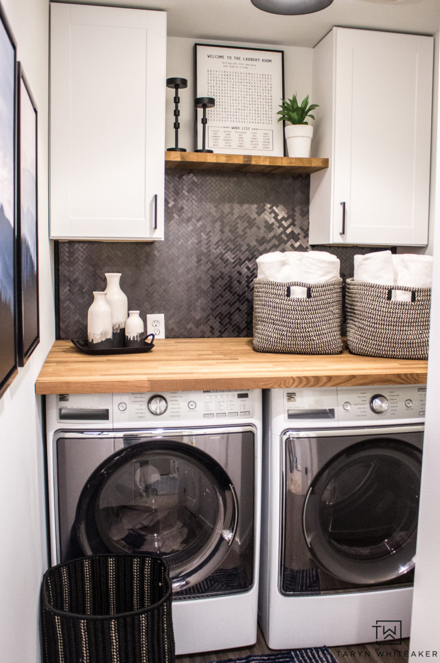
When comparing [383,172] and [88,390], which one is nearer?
[88,390]

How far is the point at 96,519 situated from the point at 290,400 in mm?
777

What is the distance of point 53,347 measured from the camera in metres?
2.36

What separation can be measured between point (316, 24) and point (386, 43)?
1.05 ft

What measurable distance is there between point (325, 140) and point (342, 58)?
343 mm

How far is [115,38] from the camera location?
220cm

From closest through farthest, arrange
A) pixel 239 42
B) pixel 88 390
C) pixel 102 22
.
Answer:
pixel 88 390 → pixel 102 22 → pixel 239 42

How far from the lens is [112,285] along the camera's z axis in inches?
91.1

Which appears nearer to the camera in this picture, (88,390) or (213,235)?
(88,390)

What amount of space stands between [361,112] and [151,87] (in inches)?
36.5

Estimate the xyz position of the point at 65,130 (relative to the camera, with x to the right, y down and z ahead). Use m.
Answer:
(-0.62, -0.80, 2.19)

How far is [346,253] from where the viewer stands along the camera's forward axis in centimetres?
277

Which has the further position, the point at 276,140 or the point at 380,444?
the point at 276,140

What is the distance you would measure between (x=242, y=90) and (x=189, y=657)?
240 cm

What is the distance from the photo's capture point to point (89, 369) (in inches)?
74.9

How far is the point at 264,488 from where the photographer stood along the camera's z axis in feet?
6.64

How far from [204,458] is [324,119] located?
1620mm

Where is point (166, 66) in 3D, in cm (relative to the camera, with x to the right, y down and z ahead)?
(-24, -120, 247)

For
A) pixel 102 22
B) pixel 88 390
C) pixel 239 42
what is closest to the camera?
pixel 88 390

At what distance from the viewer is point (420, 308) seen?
2137 millimetres

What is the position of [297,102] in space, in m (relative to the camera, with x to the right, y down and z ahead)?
(0.35, -1.04, 2.48)

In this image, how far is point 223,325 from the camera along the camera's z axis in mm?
2707

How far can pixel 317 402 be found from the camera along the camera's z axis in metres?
1.94
